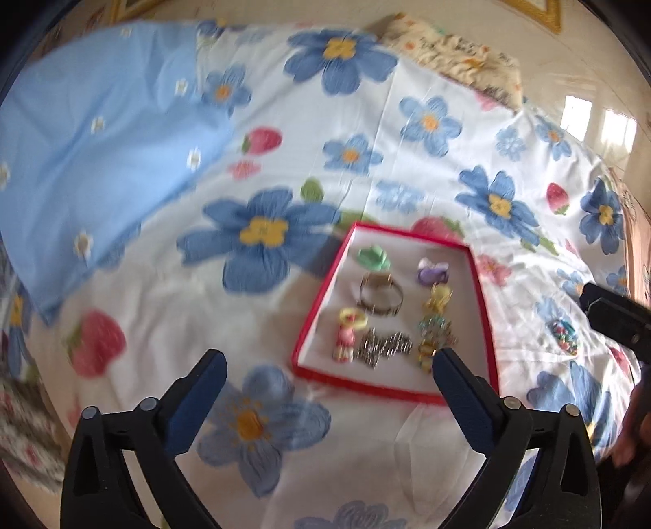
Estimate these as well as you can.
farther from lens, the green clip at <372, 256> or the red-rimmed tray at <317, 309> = green clip
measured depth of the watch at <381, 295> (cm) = 34.6
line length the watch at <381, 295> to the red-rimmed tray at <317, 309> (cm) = 9.8
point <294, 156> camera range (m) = 0.594
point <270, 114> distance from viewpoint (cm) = 57.4
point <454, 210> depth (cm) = 53.2
